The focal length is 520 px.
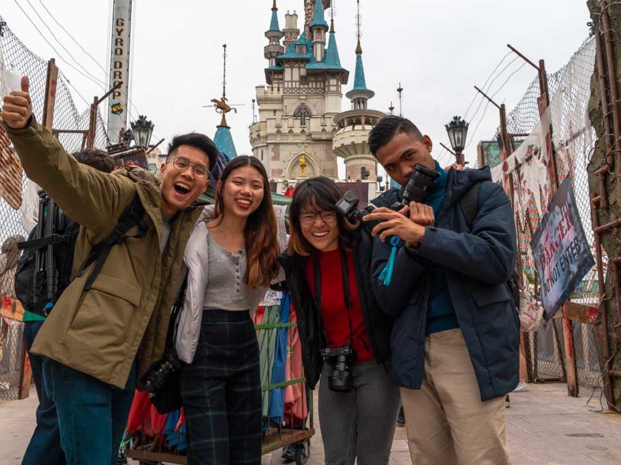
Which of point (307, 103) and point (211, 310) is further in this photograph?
point (307, 103)

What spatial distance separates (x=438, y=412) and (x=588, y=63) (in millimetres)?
5095

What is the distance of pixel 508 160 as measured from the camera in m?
7.74

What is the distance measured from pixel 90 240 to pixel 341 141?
4465 centimetres

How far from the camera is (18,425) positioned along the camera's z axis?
5.44 m

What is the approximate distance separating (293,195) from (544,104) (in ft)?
17.6

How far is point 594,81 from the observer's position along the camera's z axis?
5735 mm

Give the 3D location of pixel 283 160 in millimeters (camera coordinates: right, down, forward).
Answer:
(-2717, -7185, 51691)

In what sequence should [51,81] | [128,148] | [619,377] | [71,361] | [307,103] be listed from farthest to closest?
[307,103], [51,81], [619,377], [128,148], [71,361]

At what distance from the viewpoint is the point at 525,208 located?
745cm

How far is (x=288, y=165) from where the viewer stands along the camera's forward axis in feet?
168

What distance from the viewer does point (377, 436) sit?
240 centimetres

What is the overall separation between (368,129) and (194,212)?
44151 mm

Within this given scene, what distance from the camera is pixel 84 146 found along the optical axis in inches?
325

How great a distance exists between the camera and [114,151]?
4403 mm

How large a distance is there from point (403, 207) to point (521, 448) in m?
3.24

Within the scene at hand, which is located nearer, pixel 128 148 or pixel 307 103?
pixel 128 148

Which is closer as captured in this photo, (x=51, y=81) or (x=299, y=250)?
(x=299, y=250)

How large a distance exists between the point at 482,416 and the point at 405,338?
1.33 ft

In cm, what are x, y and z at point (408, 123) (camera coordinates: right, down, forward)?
(43, -48, 228)

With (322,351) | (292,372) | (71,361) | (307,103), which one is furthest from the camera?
(307,103)

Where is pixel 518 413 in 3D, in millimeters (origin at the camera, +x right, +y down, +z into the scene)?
(2292, 1999, 5765)

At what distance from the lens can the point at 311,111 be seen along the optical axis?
54004 mm
